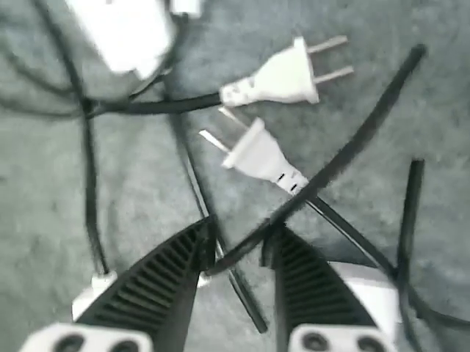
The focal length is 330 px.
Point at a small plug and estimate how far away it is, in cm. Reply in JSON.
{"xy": [257, 157], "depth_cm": 14.2}
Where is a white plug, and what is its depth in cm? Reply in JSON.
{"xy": [286, 80], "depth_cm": 13.1}
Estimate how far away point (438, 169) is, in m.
0.145
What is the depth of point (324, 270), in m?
0.098
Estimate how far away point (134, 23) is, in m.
0.124
